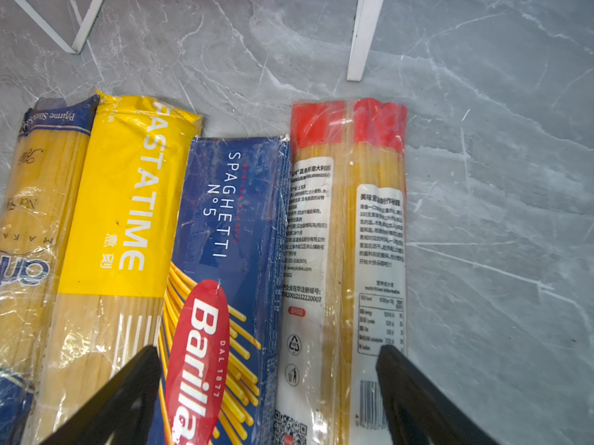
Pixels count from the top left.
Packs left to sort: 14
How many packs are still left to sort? There are 14 packs left to sort.
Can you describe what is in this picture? Several packs of dry pasta lie side by side on a grey marbled surface, with dark gripper fingers at the bottom edge.
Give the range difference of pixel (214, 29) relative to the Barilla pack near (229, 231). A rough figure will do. About 0.09 m
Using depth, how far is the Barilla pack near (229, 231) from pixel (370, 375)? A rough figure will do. About 0.11 m
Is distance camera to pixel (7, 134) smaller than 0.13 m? Nope
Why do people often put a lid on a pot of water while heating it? A lid keeps the heat in, so the water boils sooner.
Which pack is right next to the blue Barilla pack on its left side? The yellow Pastatime pack
